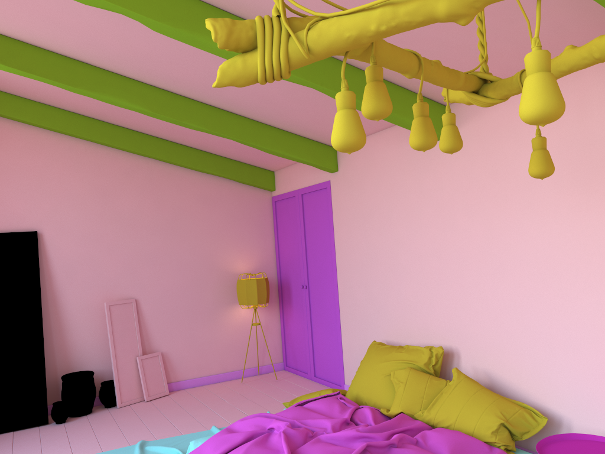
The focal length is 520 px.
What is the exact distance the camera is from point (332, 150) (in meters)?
6.18

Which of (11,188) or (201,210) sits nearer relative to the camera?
(11,188)

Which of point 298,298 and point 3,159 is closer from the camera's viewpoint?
point 3,159

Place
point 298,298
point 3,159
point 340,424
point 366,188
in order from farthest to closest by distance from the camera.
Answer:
point 298,298 → point 3,159 → point 366,188 → point 340,424

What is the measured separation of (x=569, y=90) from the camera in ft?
11.8

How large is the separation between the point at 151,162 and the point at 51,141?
4.03 feet

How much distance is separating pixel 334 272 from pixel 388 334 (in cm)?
117

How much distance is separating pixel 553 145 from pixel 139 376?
540cm

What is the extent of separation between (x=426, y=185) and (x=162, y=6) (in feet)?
8.95

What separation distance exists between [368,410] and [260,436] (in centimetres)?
95

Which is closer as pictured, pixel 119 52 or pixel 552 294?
pixel 552 294

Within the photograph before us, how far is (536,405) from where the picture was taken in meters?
3.94

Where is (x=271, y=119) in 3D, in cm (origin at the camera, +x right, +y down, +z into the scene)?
(-33, -122, 563)

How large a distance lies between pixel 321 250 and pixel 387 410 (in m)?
2.71

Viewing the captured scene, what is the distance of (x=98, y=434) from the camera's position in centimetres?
544

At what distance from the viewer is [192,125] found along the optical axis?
17.7 ft

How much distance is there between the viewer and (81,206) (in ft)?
21.6

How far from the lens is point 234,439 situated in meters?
3.89

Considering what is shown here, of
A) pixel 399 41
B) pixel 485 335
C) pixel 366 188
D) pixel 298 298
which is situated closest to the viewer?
pixel 399 41

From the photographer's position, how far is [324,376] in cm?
676

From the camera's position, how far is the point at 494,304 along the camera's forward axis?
425 centimetres

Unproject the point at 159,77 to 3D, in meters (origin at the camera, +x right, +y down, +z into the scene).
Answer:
(-1.36, -1.48, 4.99)

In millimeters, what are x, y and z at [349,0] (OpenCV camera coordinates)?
(297, -1473, 3318)
